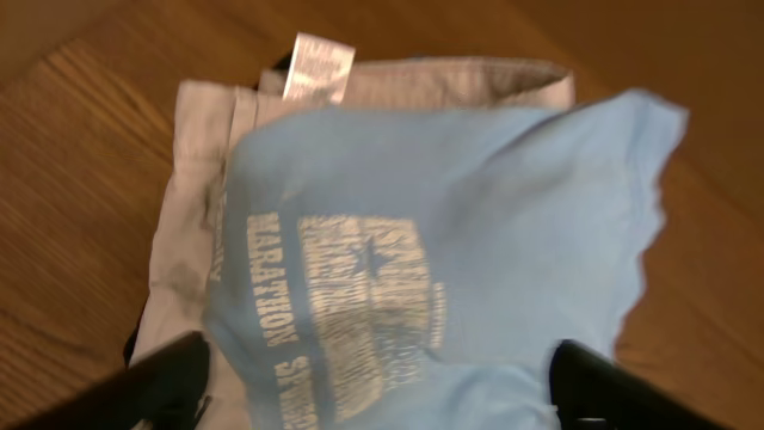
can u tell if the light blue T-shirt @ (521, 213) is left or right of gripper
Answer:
Right
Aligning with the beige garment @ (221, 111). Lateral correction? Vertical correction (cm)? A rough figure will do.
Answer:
Left by 9 centimeters, up by 3 centimeters
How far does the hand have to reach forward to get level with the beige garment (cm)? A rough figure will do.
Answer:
Approx. 14 centimeters
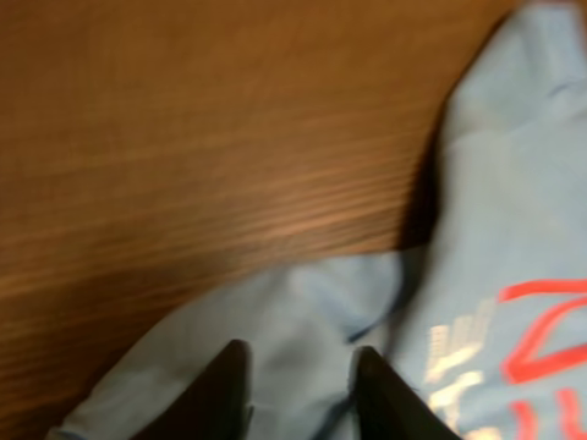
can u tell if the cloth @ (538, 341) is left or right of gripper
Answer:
Right
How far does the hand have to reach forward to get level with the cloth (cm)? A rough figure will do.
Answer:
Approx. 6 centimeters
